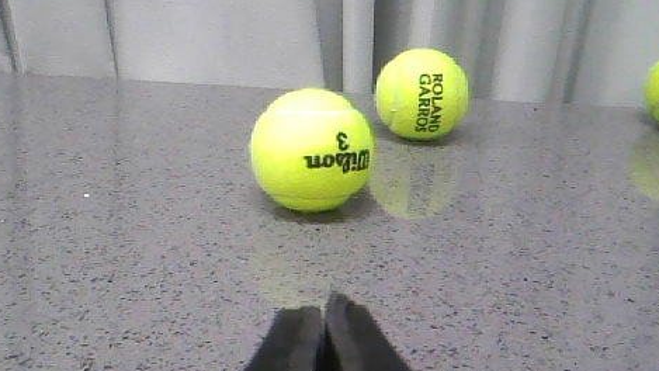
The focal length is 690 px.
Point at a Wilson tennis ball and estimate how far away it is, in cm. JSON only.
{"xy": [312, 139], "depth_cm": 35.2}
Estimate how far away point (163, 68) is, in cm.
65.6
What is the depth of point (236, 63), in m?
0.648
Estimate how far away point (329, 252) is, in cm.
34.6
